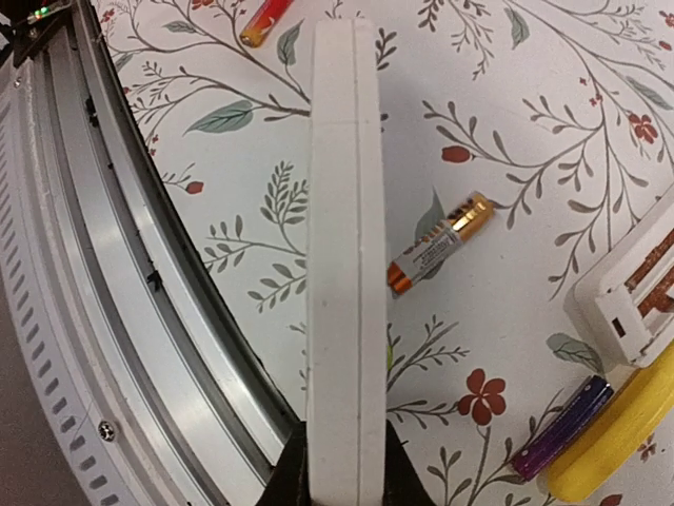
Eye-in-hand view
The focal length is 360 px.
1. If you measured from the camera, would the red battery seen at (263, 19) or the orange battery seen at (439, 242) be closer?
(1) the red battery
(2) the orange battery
(2)
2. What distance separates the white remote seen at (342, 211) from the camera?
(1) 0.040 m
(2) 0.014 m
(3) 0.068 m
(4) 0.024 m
(3)
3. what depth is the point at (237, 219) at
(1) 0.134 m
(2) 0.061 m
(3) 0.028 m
(1)
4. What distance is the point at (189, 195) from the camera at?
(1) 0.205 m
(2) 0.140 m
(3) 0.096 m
(2)
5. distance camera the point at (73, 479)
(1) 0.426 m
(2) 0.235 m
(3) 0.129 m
(3)
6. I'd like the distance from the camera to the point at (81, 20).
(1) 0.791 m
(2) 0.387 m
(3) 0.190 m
(3)
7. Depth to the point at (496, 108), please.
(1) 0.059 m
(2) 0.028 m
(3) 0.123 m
(3)
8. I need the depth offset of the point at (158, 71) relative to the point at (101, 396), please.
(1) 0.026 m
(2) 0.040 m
(1)
